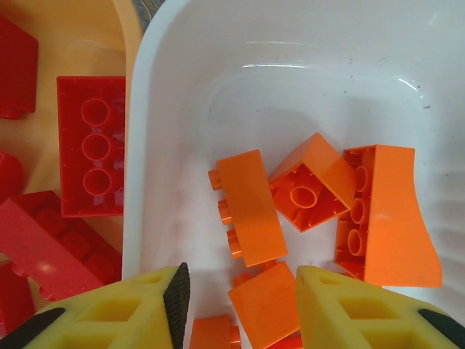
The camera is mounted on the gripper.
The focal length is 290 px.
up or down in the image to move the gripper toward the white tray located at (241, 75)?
Up
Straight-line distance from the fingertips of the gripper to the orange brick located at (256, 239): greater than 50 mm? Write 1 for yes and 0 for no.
0
